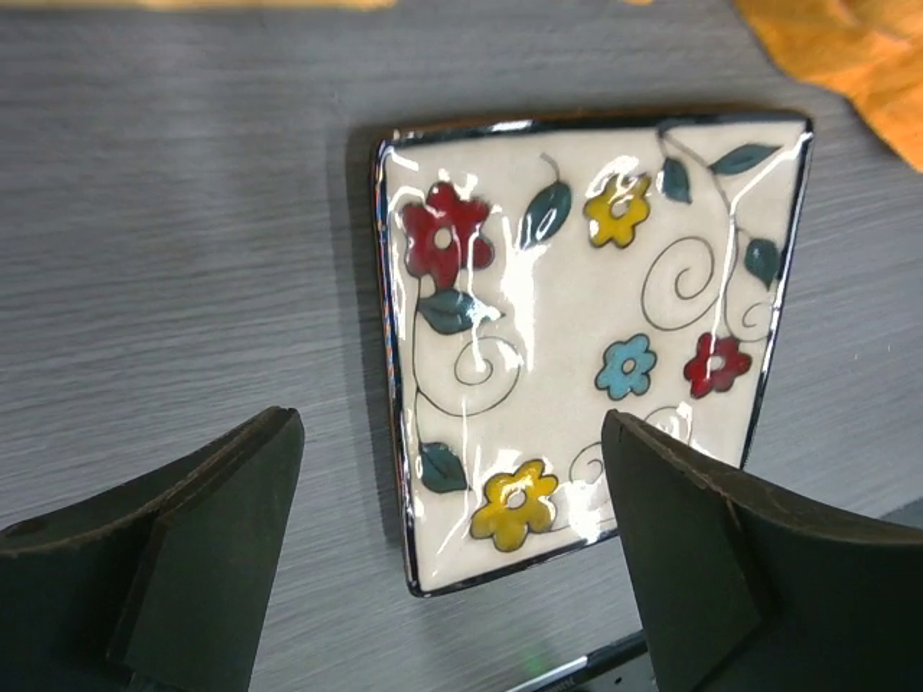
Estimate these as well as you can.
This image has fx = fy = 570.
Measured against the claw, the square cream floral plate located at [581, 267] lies right.
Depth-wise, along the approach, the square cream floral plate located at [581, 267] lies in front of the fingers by 3.9 inches.
